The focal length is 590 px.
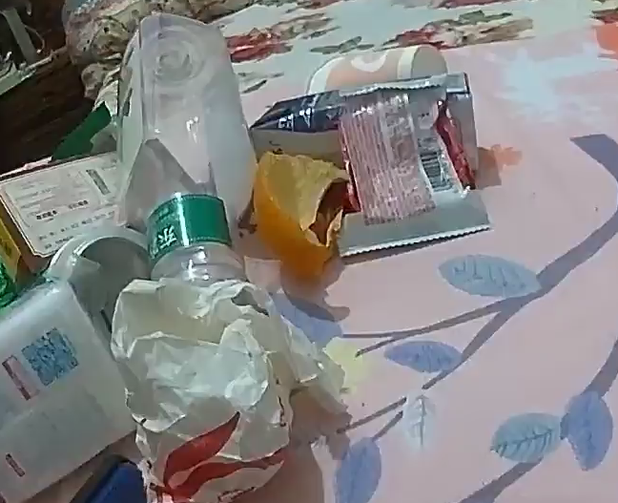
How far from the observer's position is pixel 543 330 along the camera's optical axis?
0.698 ft

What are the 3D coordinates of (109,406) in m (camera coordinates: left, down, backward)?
(0.077, 0.057, -0.210)

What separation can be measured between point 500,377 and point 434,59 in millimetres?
267

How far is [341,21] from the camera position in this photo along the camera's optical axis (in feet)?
3.364

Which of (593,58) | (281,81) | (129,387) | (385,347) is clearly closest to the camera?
(129,387)

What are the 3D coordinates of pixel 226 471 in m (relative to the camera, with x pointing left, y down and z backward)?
(0.026, 0.066, -0.169)

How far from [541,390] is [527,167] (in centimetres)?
16.1

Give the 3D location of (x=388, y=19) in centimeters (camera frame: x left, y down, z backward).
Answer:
(-12.8, -40.3, -96.0)

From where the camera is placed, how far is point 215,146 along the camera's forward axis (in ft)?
0.897

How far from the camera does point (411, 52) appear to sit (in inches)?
15.07

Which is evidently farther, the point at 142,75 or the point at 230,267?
the point at 142,75

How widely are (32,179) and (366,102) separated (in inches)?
6.84

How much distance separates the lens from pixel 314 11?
3.853 ft

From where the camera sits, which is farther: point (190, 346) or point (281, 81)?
point (281, 81)

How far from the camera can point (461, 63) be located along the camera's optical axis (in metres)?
0.496

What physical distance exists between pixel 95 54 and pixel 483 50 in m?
1.151

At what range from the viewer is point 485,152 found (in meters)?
0.338

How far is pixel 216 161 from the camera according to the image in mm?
271

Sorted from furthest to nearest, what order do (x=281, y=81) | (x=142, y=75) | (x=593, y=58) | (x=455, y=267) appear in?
(x=281, y=81) → (x=593, y=58) → (x=142, y=75) → (x=455, y=267)

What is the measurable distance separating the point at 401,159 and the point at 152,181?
0.120 meters

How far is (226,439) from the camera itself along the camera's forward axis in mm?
166

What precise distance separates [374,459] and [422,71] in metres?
0.282

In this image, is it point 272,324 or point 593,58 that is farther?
point 593,58
